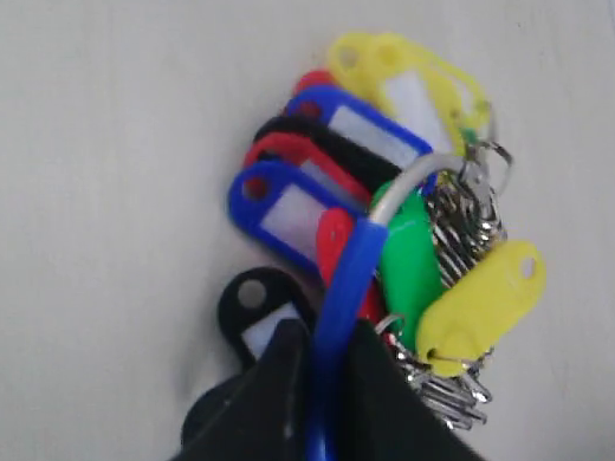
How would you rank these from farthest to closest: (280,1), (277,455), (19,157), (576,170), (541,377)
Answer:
(576,170) > (541,377) > (280,1) > (19,157) > (277,455)

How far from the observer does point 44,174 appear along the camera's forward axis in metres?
0.13

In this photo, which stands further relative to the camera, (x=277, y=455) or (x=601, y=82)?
(x=601, y=82)

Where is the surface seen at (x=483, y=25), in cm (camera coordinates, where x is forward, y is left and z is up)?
(23.1, -7.1, 8.3)

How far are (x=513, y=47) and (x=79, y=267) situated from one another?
19.5 cm

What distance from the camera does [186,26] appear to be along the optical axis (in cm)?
15.4

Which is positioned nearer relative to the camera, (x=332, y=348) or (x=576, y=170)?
(x=332, y=348)

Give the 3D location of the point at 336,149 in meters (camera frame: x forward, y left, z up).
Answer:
(0.148, -0.007, 0.021)

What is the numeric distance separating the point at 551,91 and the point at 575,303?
92 mm

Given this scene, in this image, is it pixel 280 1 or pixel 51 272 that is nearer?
pixel 51 272

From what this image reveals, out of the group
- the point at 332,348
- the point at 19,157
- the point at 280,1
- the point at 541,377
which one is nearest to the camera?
the point at 332,348

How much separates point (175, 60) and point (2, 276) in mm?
66

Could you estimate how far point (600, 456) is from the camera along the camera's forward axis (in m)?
0.23

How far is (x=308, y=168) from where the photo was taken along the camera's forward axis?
0.15m

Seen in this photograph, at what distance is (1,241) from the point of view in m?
0.12

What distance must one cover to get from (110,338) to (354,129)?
78 mm

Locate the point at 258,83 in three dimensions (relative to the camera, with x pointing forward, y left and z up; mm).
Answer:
(165, 14, 42)

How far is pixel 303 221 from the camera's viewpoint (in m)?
0.15

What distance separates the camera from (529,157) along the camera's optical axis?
23.6cm

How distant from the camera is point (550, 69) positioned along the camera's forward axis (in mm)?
255

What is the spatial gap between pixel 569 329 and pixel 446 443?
0.18m

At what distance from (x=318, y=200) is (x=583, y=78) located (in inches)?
7.39

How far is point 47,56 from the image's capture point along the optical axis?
13.3cm
